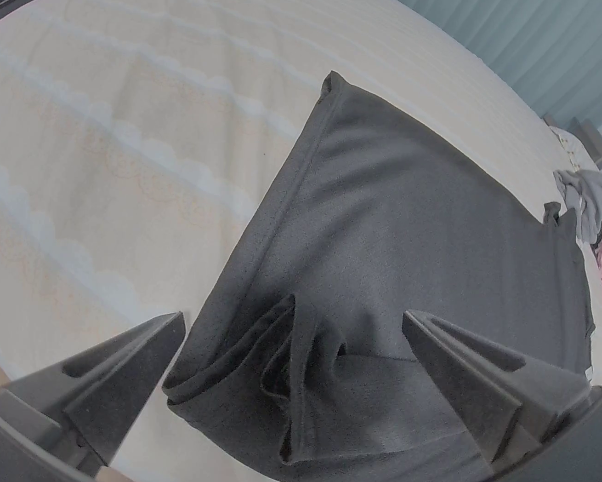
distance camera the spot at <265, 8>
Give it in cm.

About 23.6 cm from the camera.

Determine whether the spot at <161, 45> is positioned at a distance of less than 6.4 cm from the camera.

no

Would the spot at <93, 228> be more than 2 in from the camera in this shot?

yes

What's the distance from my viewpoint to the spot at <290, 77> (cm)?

I'd say 18.8 cm.

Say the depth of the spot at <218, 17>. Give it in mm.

193 mm.

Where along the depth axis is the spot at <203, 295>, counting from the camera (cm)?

Roughly 11.2 cm from the viewpoint.

